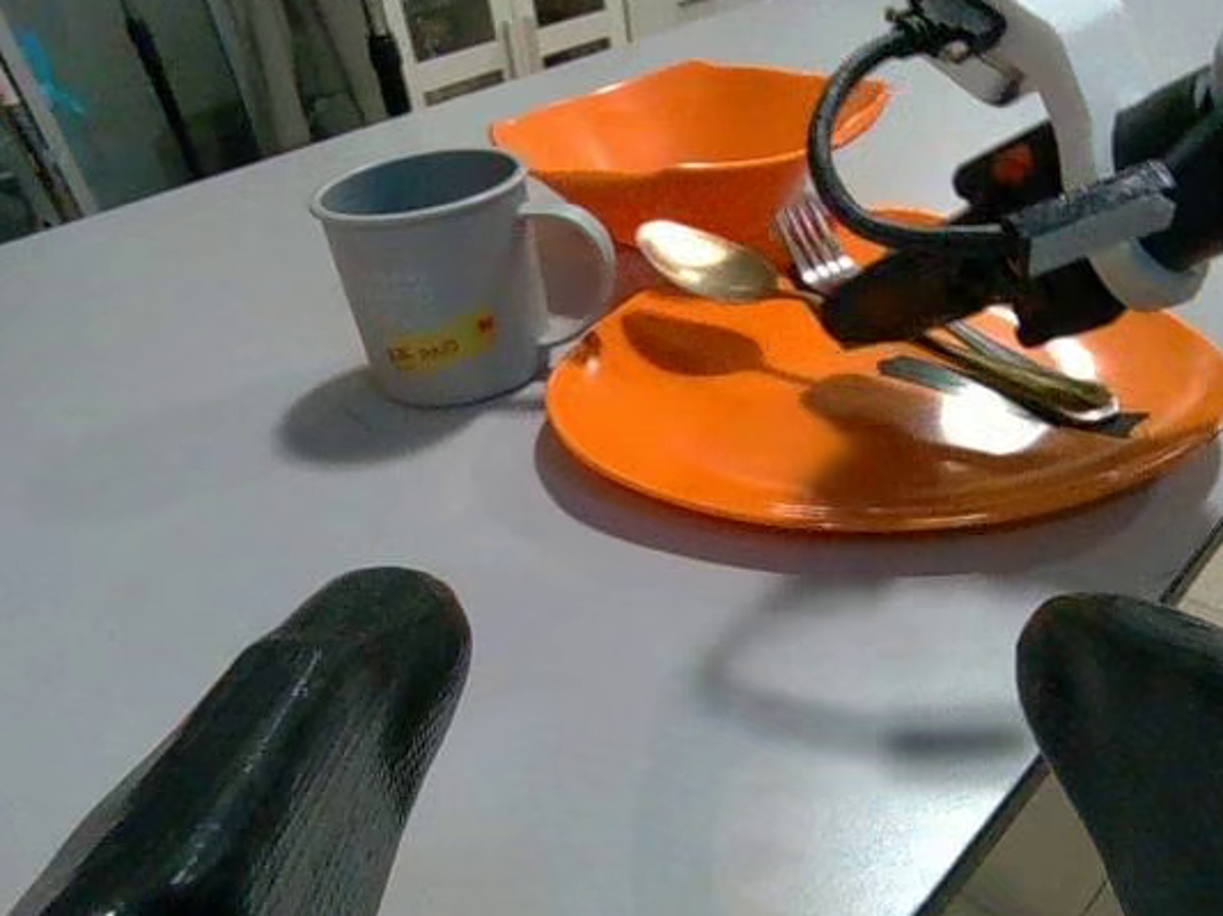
Q: Give me the width of the mug, please. Use a full sentence.
A: The physical width of the mug comes out to 0.096 meters.
